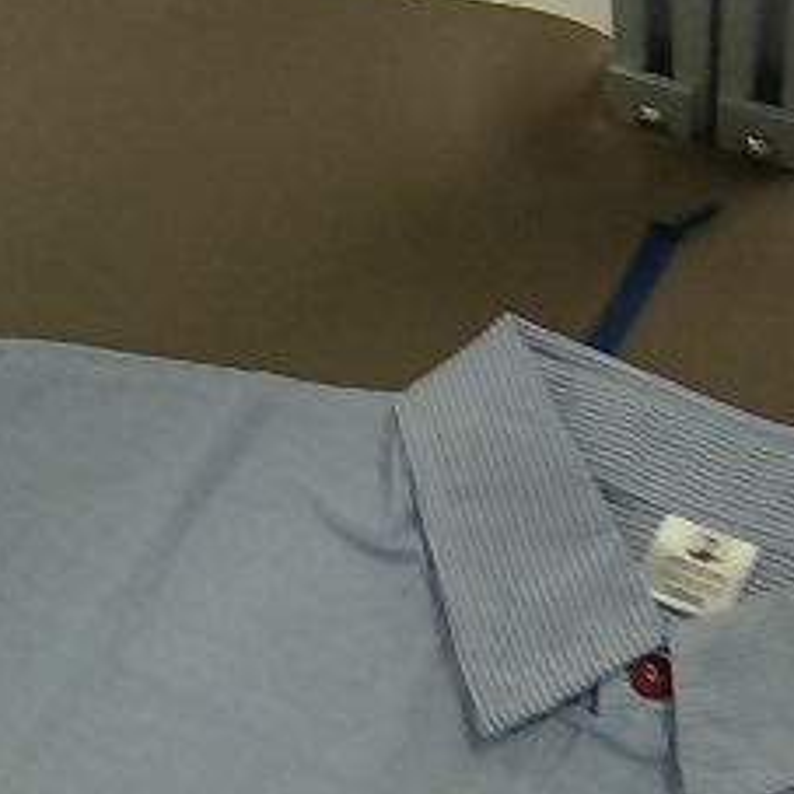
The label at [701, 568] — how wide is it in reality? (in centimeters)
Answer: 2.6 centimeters
Find the distance between the label at [701, 568] and the red button at [652, 673]. (in centimeters)
Answer: Somewhere around 3.3 centimeters.
